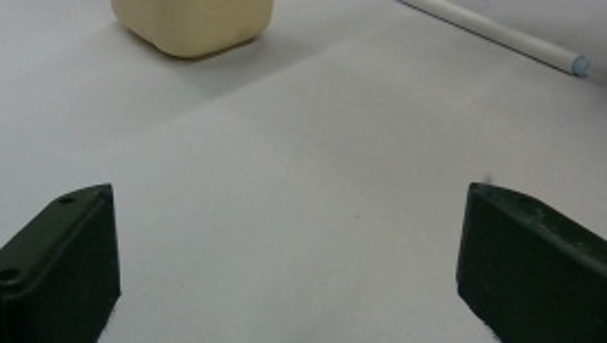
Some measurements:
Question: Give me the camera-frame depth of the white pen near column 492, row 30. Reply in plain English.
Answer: The camera sees the white pen near column 492, row 30 at a depth of 362 millimetres.

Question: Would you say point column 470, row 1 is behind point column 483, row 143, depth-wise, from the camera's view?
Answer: Yep

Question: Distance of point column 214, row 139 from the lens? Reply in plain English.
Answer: Point column 214, row 139 sits 233 millimetres from the camera.

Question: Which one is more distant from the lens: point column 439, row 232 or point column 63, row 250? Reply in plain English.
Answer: Of point column 439, row 232 and point column 63, row 250, the one with the larger depth is point column 439, row 232.

